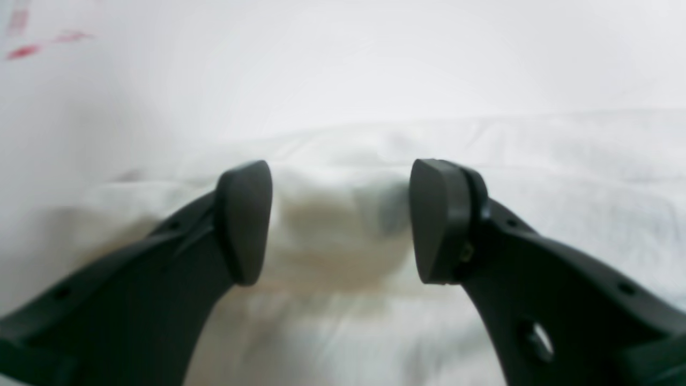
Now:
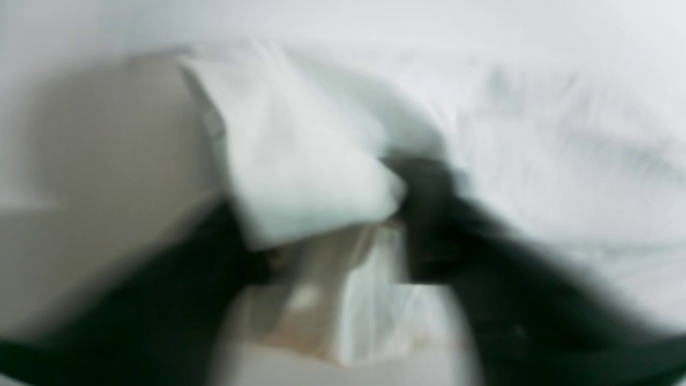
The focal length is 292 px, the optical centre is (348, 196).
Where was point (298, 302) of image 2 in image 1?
out of view
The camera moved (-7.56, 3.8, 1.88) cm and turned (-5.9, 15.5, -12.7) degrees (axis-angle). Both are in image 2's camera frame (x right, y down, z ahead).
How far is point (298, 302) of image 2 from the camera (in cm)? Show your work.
In image 1: out of view, so can't triangulate
Depth ~ 11.8 cm
